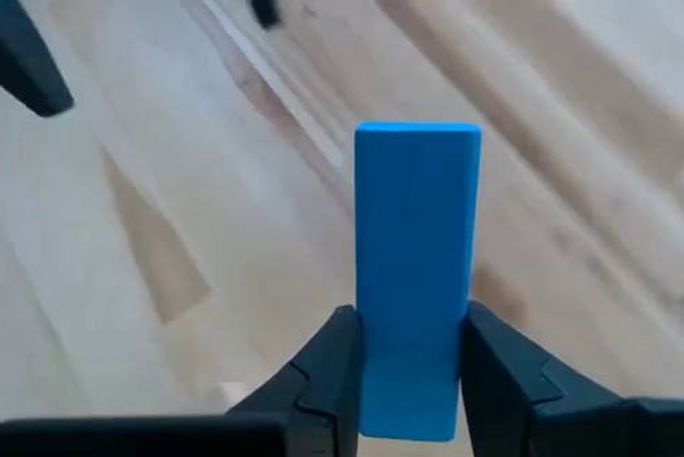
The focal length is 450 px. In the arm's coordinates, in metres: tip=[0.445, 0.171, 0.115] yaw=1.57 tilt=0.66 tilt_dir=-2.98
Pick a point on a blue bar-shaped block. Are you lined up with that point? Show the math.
Blue bar-shaped block: at (417, 158)
Spot straight below the gripper: (405, 324)
Offset right in the picture ~ 0.004 m
Offset up in the picture ~ 0.028 m
Picture right, in the arm's axes = (cos(yaw), sin(yaw)) = (cos(1.57), sin(1.57)) = (0.001, 1.000)
Picture up, in the arm's axes = (-sin(yaw), cos(yaw)) = (-1.000, 0.001)
Move = offset right * picture right + offset up * picture up = 0.004 * (0.001, 1.000) + 0.028 * (-1.000, 0.001) = (-0.028, 0.004) m
Goal = tip + move = (0.445, 0.171) + (-0.028, 0.004) = (0.417, 0.175) m
Distance to move = sqrt((-0.028)**2 + 0.004**2) = 0.028 m
Lined up (within 0.02 m)? 0.028 >= 0.02, so no
